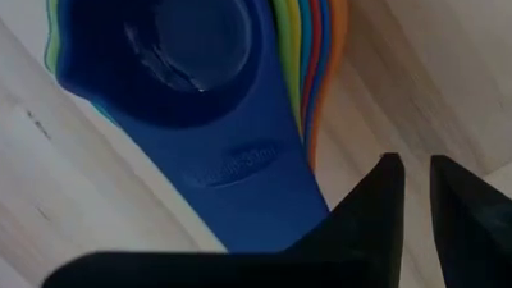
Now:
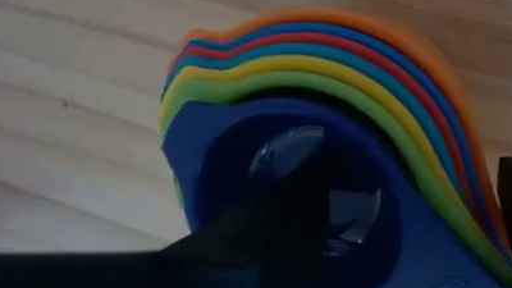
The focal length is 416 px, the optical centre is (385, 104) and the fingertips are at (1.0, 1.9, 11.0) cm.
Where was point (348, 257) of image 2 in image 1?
[183, 95]
